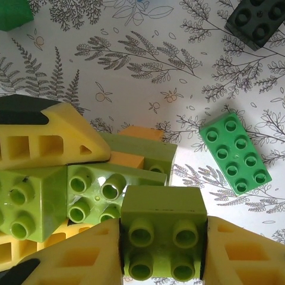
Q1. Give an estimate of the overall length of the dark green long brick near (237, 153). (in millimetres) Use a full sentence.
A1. The overall length of the dark green long brick near (237, 153) works out to 64 millimeters.

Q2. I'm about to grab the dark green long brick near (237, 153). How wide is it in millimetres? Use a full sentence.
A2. The width of the dark green long brick near (237, 153) is 31 millimeters.

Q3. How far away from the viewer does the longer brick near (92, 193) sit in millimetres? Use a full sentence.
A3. By my estimate, the longer brick near (92, 193) is 111 millimeters from the camera.

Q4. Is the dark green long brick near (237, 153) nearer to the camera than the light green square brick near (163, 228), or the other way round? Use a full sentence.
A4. Looking at the light green square brick near (163, 228) and the dark green long brick near (237, 153), the camera sits closer to the light green square brick.

